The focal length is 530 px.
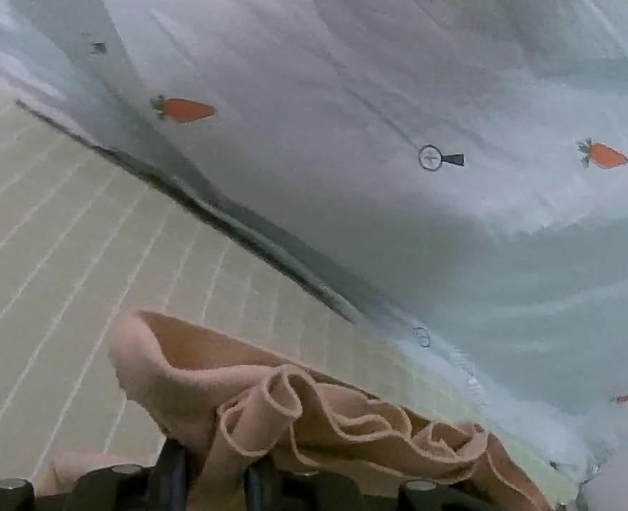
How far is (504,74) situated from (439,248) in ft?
0.71

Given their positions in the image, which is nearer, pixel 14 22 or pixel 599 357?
pixel 14 22

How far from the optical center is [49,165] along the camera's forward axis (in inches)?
19.36

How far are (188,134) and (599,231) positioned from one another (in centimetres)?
48.7

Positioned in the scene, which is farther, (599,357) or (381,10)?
(599,357)

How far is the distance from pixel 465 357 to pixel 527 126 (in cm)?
35.1

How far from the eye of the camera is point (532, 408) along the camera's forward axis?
31.29 inches

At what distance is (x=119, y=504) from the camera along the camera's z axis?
81 mm

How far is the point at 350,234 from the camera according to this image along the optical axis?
0.61m

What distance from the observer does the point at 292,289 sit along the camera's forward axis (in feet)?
2.06

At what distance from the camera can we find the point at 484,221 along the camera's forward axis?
58.3 centimetres

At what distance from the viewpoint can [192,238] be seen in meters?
0.57

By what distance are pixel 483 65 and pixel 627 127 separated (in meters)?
0.18

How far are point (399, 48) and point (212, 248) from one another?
0.29 meters

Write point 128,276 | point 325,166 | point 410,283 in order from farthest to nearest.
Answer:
point 410,283 > point 325,166 > point 128,276

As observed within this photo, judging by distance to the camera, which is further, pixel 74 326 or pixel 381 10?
pixel 381 10

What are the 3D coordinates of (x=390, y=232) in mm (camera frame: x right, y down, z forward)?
(88, -27, 604)

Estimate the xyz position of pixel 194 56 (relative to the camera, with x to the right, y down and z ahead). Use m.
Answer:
(-0.112, -0.202, 0.499)

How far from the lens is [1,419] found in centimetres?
28.5

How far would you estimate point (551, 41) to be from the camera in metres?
0.47

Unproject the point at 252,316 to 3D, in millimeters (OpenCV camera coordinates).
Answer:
(-63, 62, 542)

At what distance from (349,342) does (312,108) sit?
10.81 inches

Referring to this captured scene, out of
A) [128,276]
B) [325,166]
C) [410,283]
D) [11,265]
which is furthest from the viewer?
[410,283]
